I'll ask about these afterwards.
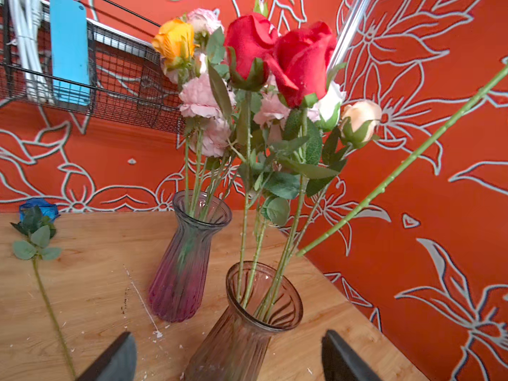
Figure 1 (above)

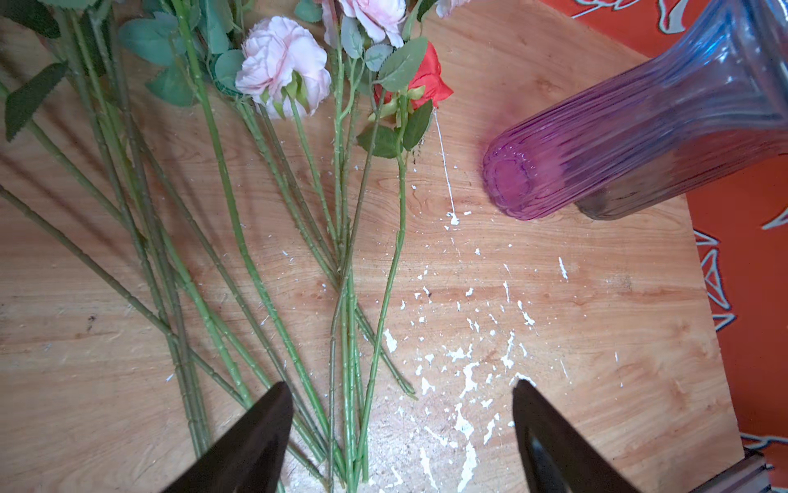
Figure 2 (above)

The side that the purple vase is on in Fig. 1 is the left.
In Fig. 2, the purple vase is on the right.
